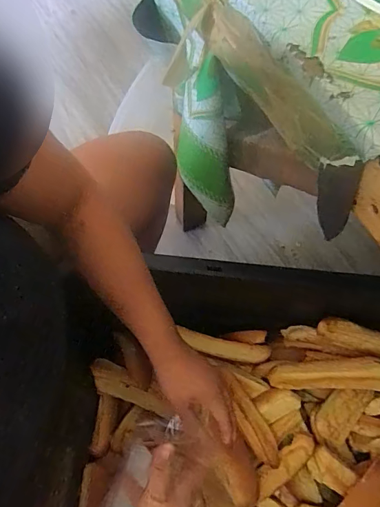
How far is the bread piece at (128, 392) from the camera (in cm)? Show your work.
Endpoints: (92, 373), (168, 402)
Actual span ~ 12.2 cm
Span in pixels = sqrt((168 - 92)**2 + (402 - 373)**2) = 81 px
Focal length ~ 390 px
Depth = focal length * actual span / span in pixels = 390 * 12.2 / 81 = 58.7 cm
